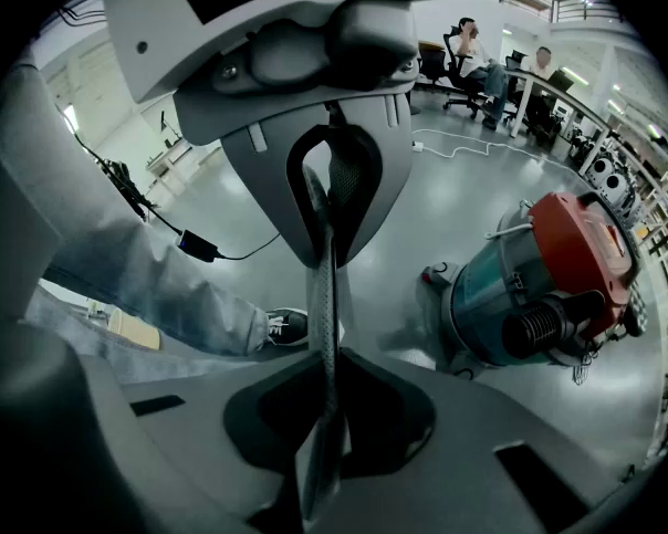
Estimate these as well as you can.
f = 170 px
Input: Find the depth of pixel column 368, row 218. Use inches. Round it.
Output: around 4 inches
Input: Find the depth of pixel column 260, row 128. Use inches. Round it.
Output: around 3 inches
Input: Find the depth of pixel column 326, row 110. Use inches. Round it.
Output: around 3 inches
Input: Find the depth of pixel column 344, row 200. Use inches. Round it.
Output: around 5 inches
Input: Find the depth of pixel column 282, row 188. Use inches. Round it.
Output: around 4 inches
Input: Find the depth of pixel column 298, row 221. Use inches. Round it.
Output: around 4 inches
